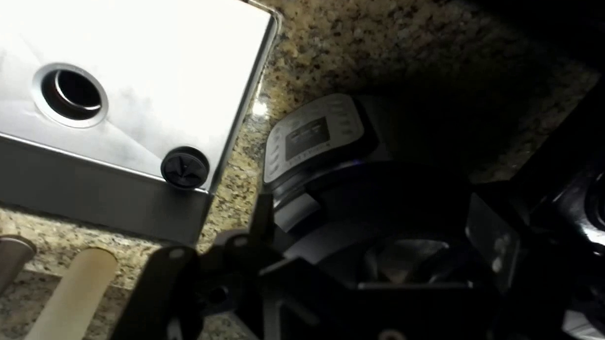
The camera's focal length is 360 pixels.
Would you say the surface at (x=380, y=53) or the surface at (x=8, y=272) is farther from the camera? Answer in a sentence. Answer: Between the surface at (x=380, y=53) and the surface at (x=8, y=272), the more distant from the lens is the surface at (x=8, y=272).
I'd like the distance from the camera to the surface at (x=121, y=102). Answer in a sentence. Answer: The distance from the camera to the surface at (x=121, y=102) is 59.9 cm.
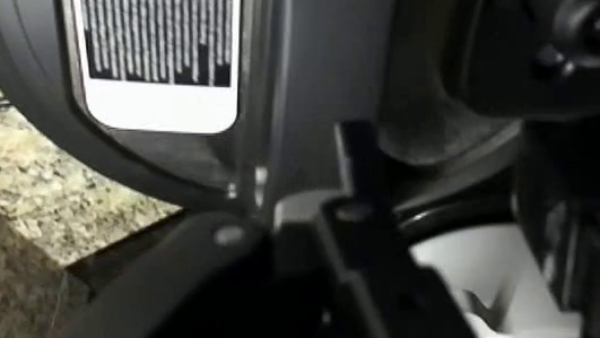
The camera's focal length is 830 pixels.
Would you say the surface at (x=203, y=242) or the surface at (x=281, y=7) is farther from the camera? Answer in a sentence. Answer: Between the surface at (x=203, y=242) and the surface at (x=281, y=7), the more distant from the lens is the surface at (x=281, y=7).
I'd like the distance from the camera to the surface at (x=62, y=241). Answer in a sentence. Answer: The distance from the camera to the surface at (x=62, y=241) is 66.0 cm.
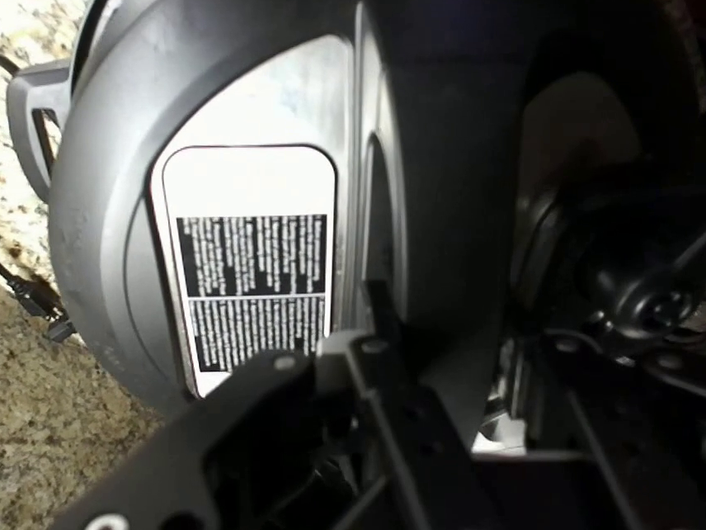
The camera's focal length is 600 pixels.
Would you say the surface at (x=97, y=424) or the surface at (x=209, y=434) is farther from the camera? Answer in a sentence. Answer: Between the surface at (x=97, y=424) and the surface at (x=209, y=434), the more distant from the lens is the surface at (x=97, y=424).
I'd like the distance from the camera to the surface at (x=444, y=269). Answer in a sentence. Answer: The distance from the camera to the surface at (x=444, y=269) is 14.0 cm.
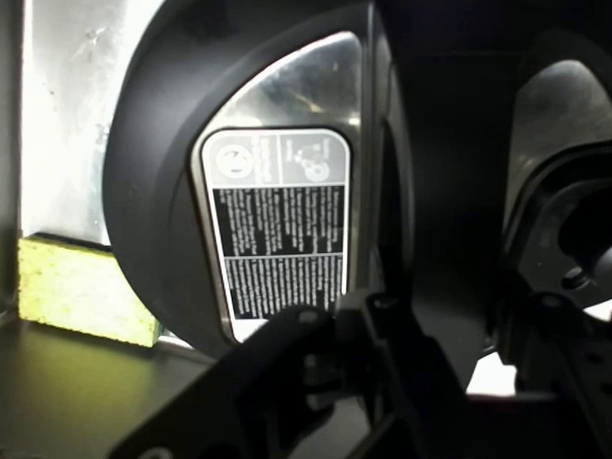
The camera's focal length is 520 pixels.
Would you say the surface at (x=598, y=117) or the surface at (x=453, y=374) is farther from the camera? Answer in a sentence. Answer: Between the surface at (x=598, y=117) and the surface at (x=453, y=374), the more distant from the lens is the surface at (x=598, y=117).
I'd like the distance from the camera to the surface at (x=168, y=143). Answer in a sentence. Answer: The distance from the camera to the surface at (x=168, y=143) is 15.9 cm.
